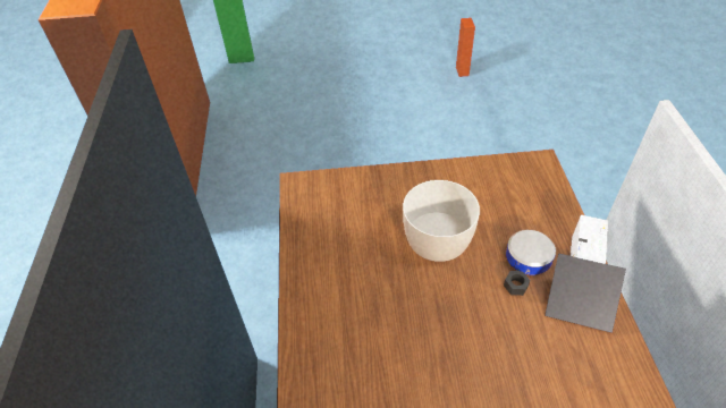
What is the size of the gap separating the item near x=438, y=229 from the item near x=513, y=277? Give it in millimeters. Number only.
89

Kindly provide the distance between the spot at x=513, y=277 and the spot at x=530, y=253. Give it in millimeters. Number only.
54

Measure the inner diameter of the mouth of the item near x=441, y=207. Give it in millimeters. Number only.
136

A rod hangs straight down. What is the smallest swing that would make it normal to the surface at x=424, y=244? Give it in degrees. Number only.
86

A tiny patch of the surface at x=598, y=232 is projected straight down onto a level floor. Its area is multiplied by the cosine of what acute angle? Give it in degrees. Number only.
0

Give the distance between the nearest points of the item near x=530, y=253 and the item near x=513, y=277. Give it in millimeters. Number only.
8

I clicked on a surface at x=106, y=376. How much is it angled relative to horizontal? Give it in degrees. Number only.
90

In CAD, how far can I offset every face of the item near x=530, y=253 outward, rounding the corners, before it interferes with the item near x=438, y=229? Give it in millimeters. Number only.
64

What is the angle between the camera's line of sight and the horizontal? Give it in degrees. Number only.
48

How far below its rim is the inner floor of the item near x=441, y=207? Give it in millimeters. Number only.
82

